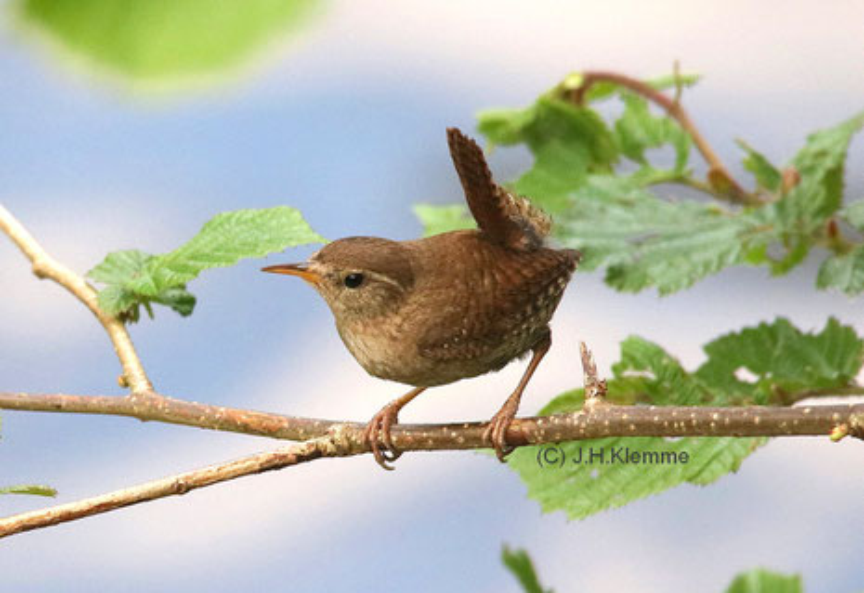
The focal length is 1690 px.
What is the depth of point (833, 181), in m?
0.451
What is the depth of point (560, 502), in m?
0.397
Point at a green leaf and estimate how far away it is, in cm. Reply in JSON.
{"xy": [675, 385], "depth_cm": 41.6}
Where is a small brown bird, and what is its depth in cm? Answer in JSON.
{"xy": [446, 300], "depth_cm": 36.1}
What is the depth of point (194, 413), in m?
0.361
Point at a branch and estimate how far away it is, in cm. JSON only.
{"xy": [682, 119], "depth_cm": 47.8}
